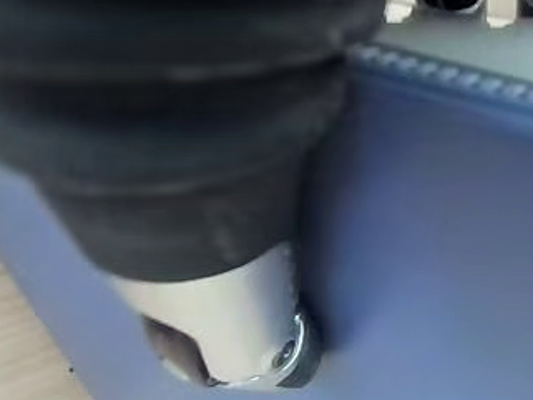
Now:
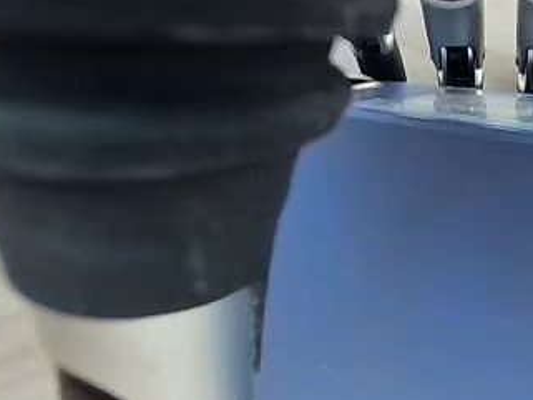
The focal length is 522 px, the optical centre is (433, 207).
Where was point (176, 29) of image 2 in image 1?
on the gripper
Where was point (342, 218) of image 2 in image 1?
hidden
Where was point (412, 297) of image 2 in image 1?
hidden
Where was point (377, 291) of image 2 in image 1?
hidden
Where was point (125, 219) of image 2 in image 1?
on the gripper
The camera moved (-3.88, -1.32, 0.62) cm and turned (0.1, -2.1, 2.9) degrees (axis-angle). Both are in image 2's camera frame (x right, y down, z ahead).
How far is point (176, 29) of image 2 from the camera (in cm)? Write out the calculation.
Match in image 1: it moves with the camera, so can't triangulate
Depth by eye ≈ 4.5 cm
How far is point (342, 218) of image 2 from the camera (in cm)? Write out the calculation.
Match in image 1: hidden, so can't triangulate
Depth by eye ≈ 12.6 cm
